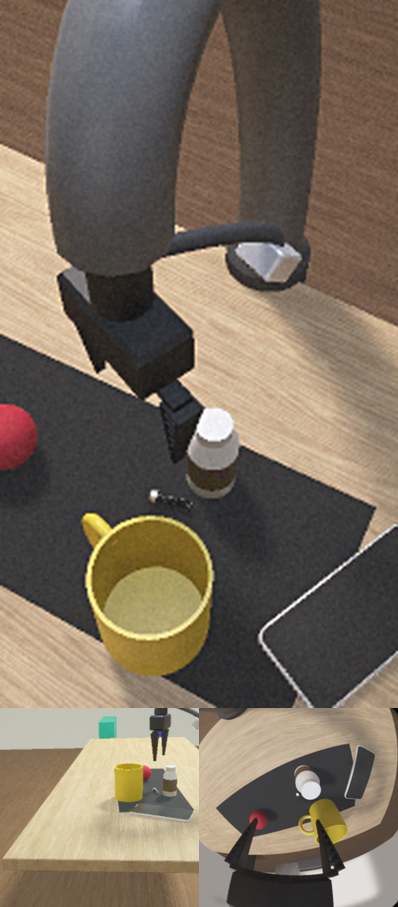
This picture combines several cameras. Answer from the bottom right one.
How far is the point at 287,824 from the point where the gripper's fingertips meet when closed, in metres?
0.171

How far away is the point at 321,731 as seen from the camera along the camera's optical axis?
0.139m

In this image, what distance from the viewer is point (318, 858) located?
2.209 m

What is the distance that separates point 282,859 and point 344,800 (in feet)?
8.401

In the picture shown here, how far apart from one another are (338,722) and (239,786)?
30.7 cm

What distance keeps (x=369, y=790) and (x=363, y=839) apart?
2469 millimetres

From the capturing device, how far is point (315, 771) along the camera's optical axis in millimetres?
198

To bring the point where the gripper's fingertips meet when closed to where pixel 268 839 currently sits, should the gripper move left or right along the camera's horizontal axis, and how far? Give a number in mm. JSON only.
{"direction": "left", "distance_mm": 114}

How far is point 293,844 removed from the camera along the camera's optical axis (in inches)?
15.86

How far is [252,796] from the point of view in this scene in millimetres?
227

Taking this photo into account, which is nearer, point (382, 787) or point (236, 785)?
point (236, 785)

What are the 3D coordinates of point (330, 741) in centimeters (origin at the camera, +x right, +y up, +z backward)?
(7.5, 15.0, -15.4)

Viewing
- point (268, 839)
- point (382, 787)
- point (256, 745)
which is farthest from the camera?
point (268, 839)

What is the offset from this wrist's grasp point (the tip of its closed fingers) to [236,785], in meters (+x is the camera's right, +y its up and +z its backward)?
(-0.154, 0.085, -0.058)

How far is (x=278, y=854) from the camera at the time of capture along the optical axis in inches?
77.12

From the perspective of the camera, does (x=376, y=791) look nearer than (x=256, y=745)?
No

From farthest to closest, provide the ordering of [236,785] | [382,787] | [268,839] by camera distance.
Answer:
1. [268,839]
2. [382,787]
3. [236,785]

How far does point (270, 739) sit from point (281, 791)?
0.439ft

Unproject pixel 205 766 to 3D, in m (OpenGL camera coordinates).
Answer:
(-0.285, 0.131, -0.139)

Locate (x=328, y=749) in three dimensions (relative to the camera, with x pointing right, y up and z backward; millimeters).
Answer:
(73, 132, -165)

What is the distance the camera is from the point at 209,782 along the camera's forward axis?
0.175 m

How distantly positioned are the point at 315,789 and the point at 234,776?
21.2cm

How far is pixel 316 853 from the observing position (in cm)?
205.8

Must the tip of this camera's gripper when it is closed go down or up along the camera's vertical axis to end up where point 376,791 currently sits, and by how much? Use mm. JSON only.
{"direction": "up", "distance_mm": 82}

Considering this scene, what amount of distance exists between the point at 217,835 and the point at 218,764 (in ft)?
1.545

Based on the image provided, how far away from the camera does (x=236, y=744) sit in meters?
0.134

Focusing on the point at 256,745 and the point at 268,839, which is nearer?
the point at 256,745
